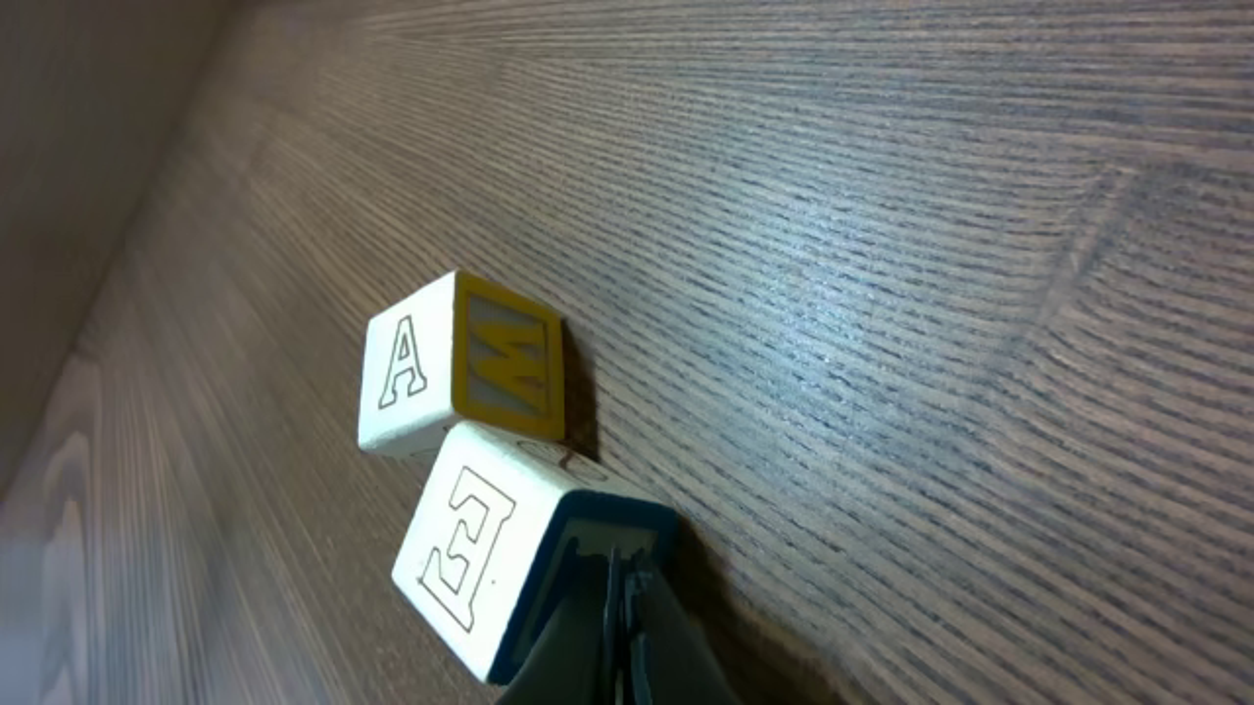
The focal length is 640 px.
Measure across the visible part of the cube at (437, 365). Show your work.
Physical size: about 4.1 cm
Edges: (363, 365), (561, 365)
Apparent size = 561 - 363 = 198 px
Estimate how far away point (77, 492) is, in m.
0.383
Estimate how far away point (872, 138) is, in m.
0.107
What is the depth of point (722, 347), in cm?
11.4
